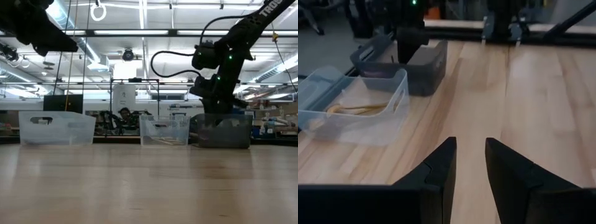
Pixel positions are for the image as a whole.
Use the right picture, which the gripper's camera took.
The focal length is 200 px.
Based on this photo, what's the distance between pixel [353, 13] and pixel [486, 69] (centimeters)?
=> 284.9 cm
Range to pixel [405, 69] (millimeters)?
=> 411 mm
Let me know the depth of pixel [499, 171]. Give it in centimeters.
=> 8.1 cm
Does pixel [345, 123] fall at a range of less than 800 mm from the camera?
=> yes
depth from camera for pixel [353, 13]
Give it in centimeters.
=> 273.5 cm
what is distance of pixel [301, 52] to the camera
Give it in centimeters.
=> 271.9 cm
